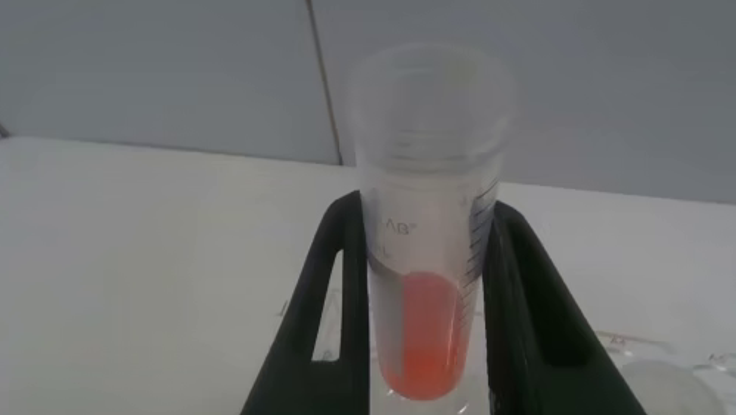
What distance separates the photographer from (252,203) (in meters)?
0.39

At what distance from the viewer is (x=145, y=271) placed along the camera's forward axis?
35.1 cm

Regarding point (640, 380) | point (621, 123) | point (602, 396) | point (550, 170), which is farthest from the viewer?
point (550, 170)

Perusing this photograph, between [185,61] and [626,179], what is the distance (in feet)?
1.15

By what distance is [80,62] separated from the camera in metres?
0.42

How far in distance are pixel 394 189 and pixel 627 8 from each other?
24.6 cm

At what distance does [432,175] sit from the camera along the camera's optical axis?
102 millimetres

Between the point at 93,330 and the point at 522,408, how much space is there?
32.2cm

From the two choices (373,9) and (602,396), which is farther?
(373,9)

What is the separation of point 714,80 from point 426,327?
0.907ft

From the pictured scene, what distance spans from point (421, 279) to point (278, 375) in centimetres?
4.7

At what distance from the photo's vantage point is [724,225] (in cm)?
32.3

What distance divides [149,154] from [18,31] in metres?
0.14

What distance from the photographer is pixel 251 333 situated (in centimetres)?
30.1

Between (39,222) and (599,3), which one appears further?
(39,222)

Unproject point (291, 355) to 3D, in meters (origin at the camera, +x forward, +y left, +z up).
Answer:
(0.081, 0.013, -0.025)

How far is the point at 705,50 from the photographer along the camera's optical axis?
0.28 m

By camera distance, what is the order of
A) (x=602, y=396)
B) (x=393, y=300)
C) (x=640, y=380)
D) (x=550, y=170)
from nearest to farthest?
(x=602, y=396), (x=393, y=300), (x=640, y=380), (x=550, y=170)

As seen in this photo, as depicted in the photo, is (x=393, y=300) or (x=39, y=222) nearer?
(x=393, y=300)

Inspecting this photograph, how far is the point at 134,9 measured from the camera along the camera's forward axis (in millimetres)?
370

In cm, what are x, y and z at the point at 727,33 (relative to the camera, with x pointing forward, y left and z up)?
(26.7, -20.4, 9.8)

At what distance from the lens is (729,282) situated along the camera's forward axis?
290 mm

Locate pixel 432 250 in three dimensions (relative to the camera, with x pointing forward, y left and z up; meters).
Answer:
(0.109, -0.015, -0.010)
